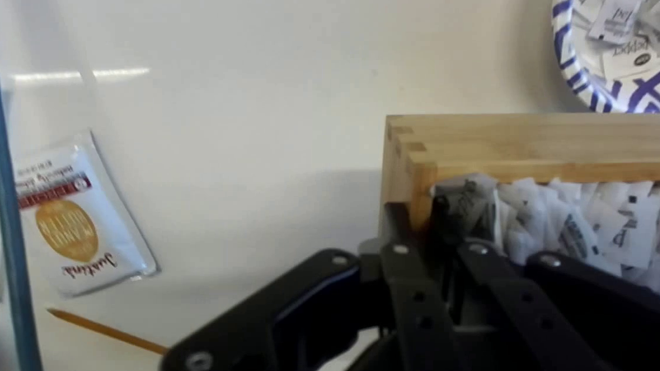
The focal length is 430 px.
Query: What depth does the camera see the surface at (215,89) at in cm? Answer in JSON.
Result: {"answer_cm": 27.4}
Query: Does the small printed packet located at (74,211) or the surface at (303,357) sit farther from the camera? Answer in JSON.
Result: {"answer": "small printed packet located at (74,211)"}
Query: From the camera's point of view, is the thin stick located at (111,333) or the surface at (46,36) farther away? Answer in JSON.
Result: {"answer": "thin stick located at (111,333)"}
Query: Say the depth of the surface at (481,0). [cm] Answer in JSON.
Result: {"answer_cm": 26.8}
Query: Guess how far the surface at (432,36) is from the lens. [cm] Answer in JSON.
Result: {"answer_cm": 27.3}
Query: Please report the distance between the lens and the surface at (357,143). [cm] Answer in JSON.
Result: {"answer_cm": 29.5}
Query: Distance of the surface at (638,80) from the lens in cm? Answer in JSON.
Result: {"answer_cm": 28.7}
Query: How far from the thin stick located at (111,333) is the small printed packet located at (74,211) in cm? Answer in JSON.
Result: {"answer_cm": 10.6}
